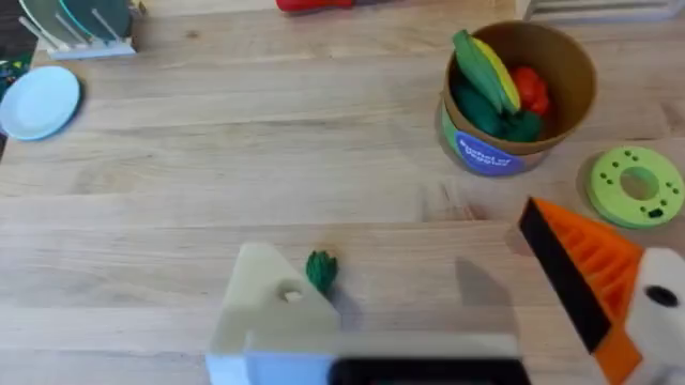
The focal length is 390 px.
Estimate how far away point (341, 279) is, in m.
0.427
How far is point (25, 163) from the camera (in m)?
0.520
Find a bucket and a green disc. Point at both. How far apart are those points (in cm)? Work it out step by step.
Bucket: pixel (529, 44), depth: about 40.7 cm
Green disc: pixel (636, 190), depth: about 41.7 cm
Gap in the image plane: about 19.4 cm
Depth gap = 41.7 - 40.7 = 1.0 cm
Total distance = sqrt(gap in the image plane^2 + depth gap^2) = sqrt(19.4^2 + 1.0^2) = 19.4 cm
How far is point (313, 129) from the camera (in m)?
0.489
